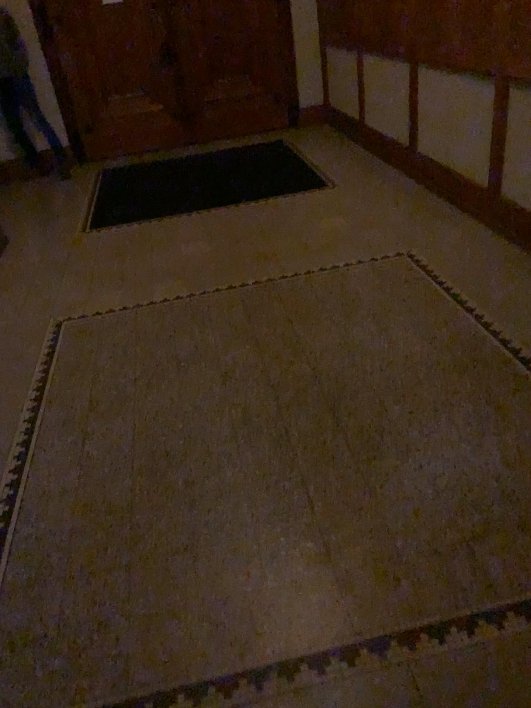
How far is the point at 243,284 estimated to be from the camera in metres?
3.44

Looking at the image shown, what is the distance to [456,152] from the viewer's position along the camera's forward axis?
394 centimetres

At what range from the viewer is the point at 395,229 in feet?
12.7

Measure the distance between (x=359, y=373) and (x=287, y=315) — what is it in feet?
2.16

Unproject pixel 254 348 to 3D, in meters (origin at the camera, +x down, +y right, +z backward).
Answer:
(0.01, -0.05, -2.81)

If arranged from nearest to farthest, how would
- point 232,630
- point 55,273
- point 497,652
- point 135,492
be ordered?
point 497,652 → point 232,630 → point 135,492 → point 55,273

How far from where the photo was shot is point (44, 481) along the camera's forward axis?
2.20m

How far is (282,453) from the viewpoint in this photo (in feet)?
7.07

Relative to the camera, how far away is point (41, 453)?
2.35 m

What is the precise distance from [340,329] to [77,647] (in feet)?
5.87

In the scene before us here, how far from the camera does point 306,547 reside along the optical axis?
1780 millimetres

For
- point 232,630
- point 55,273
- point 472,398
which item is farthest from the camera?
point 55,273

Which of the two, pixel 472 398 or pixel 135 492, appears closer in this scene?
pixel 135 492

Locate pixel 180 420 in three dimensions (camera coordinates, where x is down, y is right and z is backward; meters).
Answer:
(0.30, -0.35, -2.40)

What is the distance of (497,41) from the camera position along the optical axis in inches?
126

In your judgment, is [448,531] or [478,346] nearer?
[448,531]

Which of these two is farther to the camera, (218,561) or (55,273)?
(55,273)

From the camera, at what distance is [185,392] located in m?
2.57

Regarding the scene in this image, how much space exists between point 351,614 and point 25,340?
2.38 meters

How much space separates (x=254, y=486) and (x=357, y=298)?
4.63ft

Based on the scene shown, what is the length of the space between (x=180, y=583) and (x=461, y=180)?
3.26 meters

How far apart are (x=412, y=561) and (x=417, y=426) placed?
0.61 meters

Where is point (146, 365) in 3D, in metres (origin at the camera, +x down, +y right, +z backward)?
(0.09, -0.56, -2.81)
